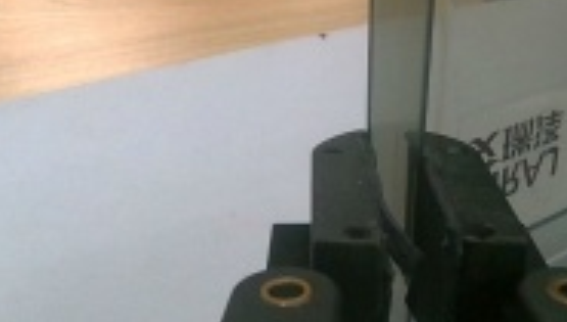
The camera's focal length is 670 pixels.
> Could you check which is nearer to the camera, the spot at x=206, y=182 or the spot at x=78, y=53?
spot at x=206, y=182
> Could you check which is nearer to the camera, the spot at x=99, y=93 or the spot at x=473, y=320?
spot at x=473, y=320
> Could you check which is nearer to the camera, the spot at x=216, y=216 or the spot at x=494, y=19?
spot at x=494, y=19
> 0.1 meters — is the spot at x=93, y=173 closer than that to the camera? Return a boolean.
False
